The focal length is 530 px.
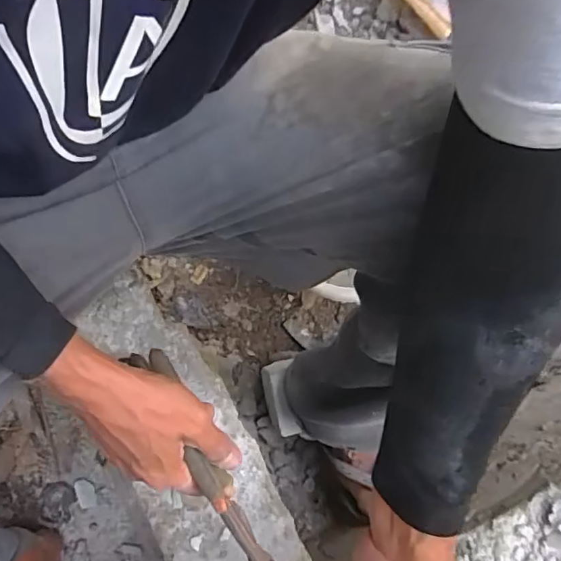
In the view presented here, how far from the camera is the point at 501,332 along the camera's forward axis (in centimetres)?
29.1

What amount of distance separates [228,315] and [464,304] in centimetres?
62.5

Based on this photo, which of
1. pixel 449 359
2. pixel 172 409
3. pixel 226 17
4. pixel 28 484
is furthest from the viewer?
pixel 28 484

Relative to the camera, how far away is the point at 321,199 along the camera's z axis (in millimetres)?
392

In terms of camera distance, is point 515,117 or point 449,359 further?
point 449,359

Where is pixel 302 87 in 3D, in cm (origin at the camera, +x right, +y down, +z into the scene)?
(1.2, -13.3, 39.9)

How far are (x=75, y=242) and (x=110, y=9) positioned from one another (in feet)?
0.626

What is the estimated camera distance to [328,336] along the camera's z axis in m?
0.913

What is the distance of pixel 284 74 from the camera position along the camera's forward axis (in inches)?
16.71

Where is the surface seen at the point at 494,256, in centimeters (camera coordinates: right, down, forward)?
(10.6, -1.0, 29.1)

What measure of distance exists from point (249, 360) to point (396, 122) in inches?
22.16

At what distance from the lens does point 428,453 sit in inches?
13.05

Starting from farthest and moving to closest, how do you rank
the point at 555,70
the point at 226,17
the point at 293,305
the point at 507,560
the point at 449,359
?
the point at 293,305 > the point at 507,560 > the point at 449,359 > the point at 226,17 > the point at 555,70

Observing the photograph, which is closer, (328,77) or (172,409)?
(172,409)

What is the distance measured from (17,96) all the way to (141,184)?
5.12 inches

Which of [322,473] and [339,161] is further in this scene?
[322,473]

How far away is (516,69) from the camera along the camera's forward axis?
0.233m

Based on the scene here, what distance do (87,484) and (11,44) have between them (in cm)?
66.4

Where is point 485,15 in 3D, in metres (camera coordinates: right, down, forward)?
(0.078, -0.102, 0.235)

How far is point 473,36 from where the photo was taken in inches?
9.81

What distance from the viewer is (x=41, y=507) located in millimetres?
725

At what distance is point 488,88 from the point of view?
0.244 meters

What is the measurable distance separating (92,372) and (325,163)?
0.700ft
